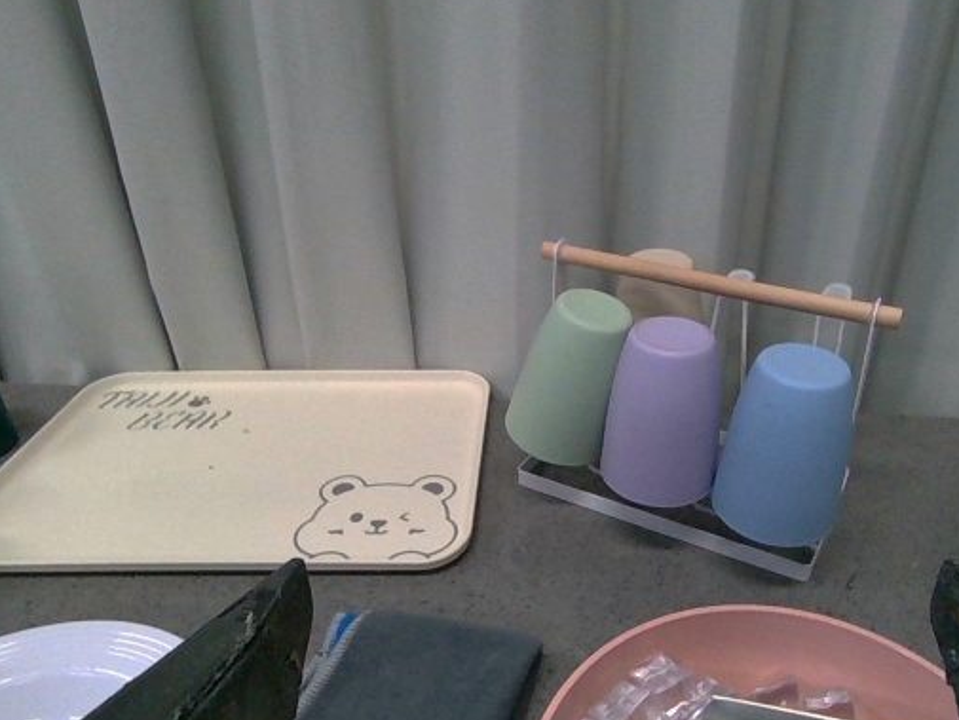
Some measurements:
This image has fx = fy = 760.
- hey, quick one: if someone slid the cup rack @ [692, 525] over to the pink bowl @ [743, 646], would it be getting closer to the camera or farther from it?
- closer
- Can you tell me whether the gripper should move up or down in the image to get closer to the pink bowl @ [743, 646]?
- down
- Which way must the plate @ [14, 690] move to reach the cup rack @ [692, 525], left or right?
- right
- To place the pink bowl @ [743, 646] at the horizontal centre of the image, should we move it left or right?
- left
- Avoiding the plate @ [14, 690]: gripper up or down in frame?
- up
